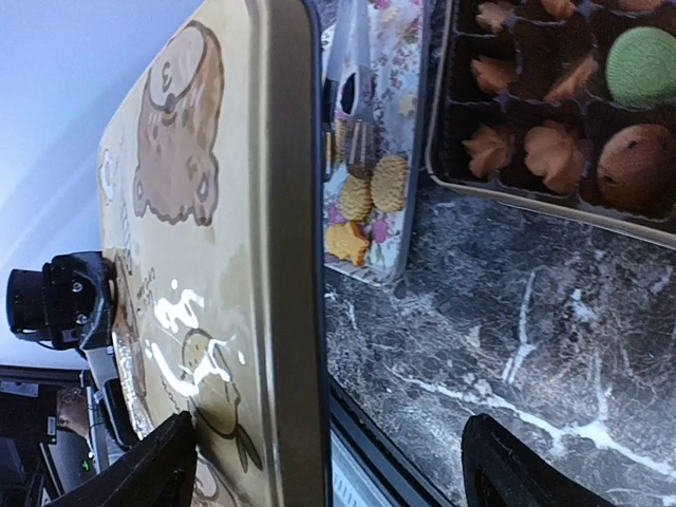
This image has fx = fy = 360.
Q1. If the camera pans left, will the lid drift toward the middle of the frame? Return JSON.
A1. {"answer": "yes"}

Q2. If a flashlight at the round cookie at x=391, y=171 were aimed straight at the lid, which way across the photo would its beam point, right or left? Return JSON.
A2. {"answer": "left"}

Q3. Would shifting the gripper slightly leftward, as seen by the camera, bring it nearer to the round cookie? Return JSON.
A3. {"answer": "no"}

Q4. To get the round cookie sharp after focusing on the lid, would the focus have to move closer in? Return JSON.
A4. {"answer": "no"}

